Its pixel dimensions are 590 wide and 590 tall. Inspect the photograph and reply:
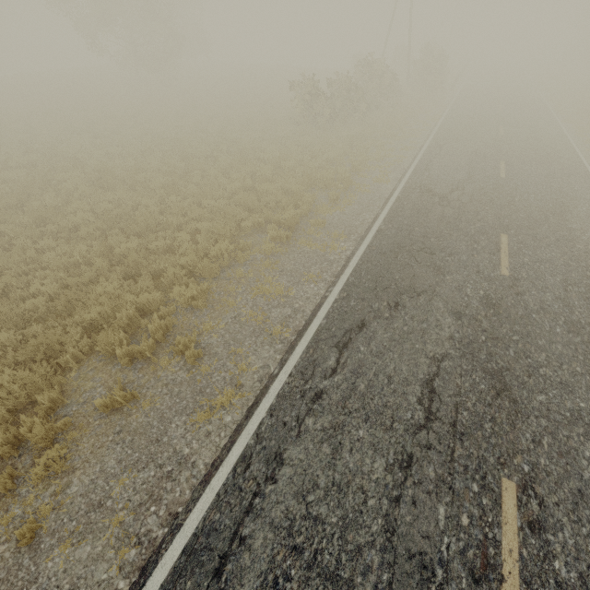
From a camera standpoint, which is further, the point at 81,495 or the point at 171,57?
the point at 171,57

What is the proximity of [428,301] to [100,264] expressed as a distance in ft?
26.8

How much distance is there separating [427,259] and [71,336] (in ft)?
28.8

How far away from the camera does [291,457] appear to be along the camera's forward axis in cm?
439

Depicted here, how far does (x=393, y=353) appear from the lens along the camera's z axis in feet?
18.8

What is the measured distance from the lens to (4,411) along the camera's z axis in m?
4.96

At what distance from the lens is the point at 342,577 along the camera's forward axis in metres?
3.40

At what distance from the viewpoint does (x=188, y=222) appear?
10008 millimetres

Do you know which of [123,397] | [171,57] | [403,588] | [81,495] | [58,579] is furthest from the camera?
[171,57]

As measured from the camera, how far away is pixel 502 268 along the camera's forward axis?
25.3 ft

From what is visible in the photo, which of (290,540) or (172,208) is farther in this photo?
(172,208)

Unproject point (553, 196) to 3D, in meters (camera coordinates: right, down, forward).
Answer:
(9.69, -3.68, 11.05)

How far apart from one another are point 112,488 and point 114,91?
34.8 m

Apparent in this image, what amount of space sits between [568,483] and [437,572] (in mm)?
2324

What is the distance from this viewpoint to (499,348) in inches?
228

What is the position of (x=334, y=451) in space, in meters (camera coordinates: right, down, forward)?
(0.59, 2.35, 4.43)

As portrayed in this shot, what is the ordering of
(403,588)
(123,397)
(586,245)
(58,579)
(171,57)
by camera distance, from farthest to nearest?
(171,57) > (586,245) > (123,397) > (58,579) > (403,588)

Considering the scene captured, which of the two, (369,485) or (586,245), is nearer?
(369,485)

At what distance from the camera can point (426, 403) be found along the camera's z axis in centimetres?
496

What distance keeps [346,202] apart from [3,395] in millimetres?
10473

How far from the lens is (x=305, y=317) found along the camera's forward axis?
6723 millimetres

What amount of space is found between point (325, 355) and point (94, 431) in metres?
4.15
